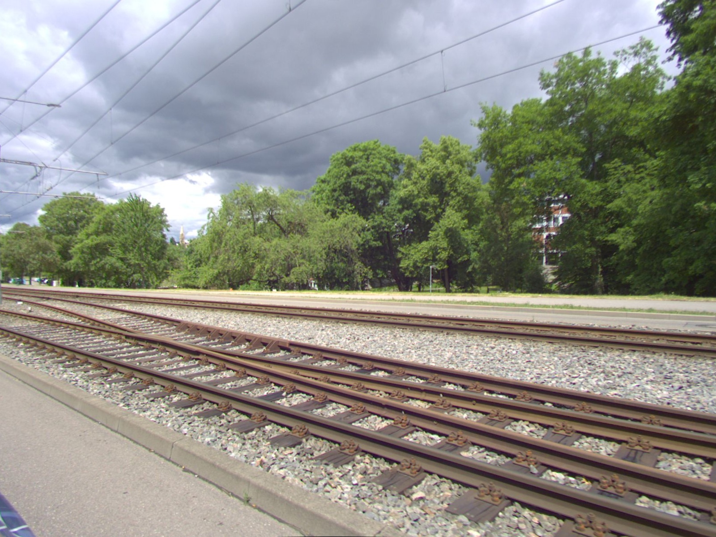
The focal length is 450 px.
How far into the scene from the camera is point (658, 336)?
881 centimetres

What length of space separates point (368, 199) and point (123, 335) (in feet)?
121

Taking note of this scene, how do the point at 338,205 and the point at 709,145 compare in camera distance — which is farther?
the point at 338,205

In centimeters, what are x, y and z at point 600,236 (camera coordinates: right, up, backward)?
(1841, 239, -3491)

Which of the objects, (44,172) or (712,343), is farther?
(44,172)

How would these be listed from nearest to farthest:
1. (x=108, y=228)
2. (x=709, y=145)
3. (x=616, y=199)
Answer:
1. (x=709, y=145)
2. (x=616, y=199)
3. (x=108, y=228)

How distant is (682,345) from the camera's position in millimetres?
8347

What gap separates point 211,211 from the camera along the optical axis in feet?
134

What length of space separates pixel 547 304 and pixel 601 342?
9733mm

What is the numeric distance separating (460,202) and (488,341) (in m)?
38.0

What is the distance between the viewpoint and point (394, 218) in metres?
45.5

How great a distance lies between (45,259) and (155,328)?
2429 inches

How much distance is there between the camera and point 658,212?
93.7 feet

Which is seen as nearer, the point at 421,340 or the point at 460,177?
the point at 421,340

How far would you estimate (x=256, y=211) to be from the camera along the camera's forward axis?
42.4 m

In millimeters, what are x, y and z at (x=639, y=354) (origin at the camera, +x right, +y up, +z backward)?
(4478, -1331, -7354)

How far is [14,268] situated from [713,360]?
9191 cm

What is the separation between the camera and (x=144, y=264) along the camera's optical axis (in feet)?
187

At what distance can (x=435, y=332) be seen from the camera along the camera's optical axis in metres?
10.2

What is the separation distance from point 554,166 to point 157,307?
2818 cm

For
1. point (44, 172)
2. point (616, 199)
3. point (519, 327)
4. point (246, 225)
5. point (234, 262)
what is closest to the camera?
point (519, 327)

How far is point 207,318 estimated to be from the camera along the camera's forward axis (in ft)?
46.8

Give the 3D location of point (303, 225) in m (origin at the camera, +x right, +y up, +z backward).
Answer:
(-5.48, 4.14, -44.17)
